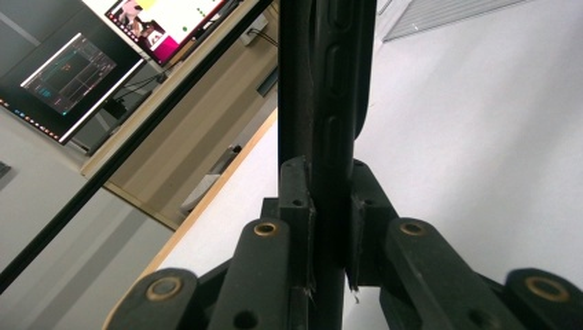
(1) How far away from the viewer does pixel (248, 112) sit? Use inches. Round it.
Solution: About 62 inches
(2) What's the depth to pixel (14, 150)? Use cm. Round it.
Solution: About 108 centimeters
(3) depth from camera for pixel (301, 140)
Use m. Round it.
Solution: About 0.13 meters
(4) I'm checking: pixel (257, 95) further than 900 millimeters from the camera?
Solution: Yep
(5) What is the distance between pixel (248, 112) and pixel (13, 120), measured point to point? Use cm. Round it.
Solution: About 103 centimeters
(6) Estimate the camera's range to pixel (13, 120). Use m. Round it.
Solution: About 1.29 meters
